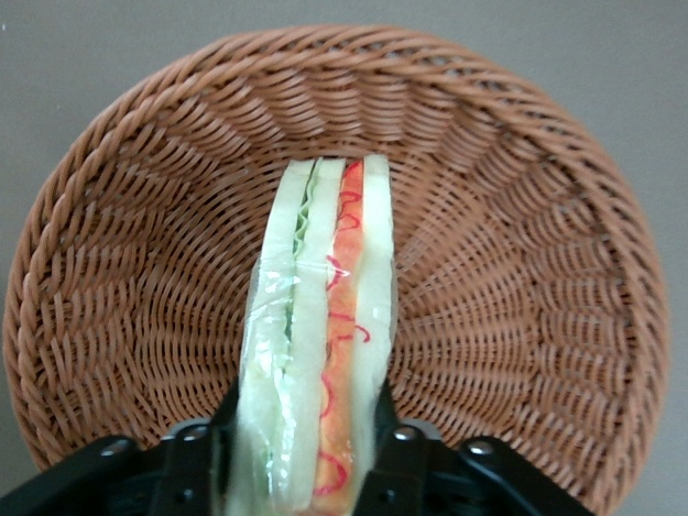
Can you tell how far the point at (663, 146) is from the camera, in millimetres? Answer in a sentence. The z-distance from the camera to the point at (663, 146) is 224 mm.
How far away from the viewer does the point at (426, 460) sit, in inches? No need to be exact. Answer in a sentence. The depth of the point at (426, 460) is 4 in.
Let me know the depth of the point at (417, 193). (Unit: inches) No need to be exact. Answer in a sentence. Looking through the camera, the point at (417, 193) is about 8 in away.
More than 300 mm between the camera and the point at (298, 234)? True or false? false
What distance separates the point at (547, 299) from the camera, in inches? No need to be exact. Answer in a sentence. The point at (547, 299) sits 9 in from the camera.
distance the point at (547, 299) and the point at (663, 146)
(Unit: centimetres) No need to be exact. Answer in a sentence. distance from the point at (547, 299) to the point at (663, 146) is roughly 10 cm
